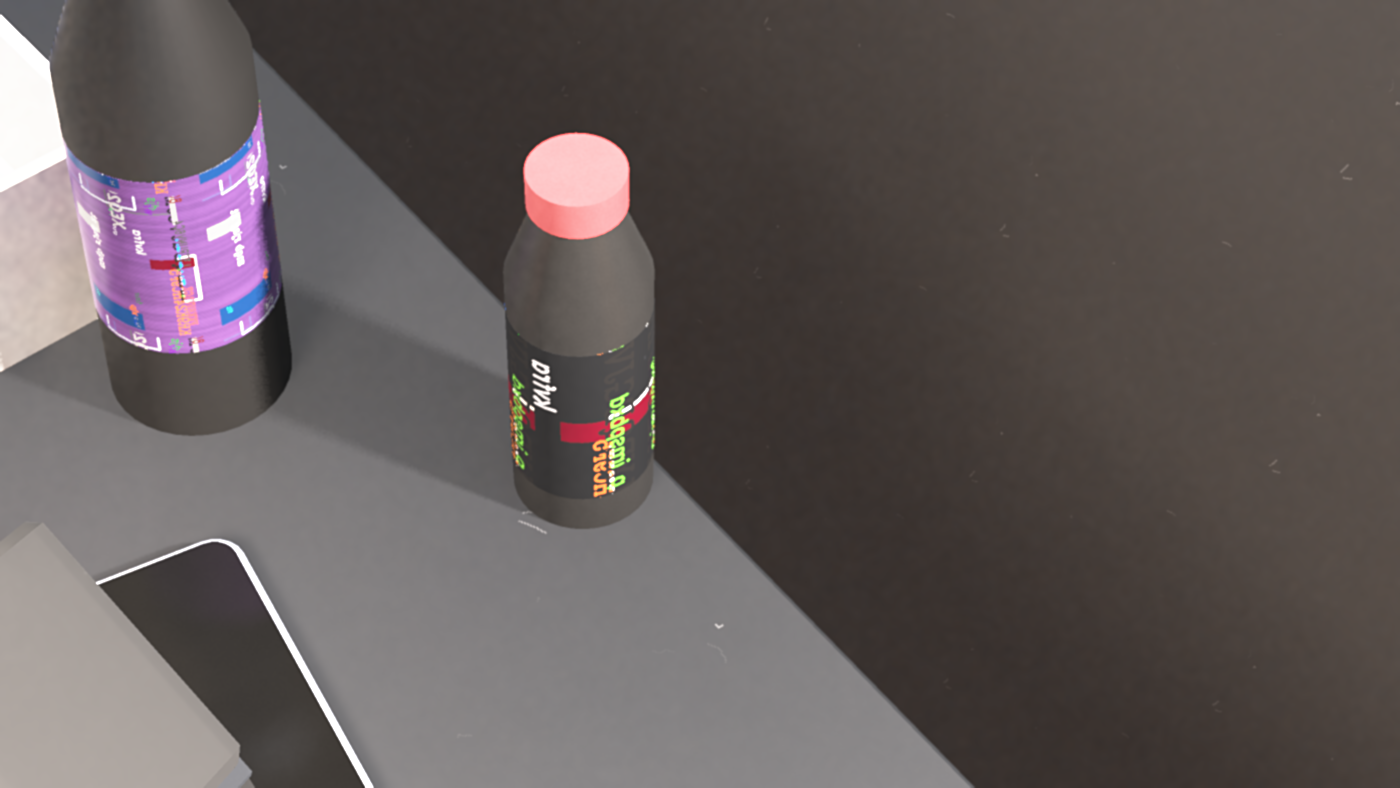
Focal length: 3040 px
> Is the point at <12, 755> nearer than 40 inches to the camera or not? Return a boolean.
true
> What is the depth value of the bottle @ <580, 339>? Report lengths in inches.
35.3
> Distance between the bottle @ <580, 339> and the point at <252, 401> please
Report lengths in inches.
5.6
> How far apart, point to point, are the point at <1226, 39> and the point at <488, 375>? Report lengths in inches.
11.8
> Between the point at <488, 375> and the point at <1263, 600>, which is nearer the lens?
point at <488, 375>
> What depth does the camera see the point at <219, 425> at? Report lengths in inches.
38.7
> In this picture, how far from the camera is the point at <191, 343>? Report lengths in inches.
37.5
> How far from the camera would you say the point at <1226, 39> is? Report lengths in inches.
43.1
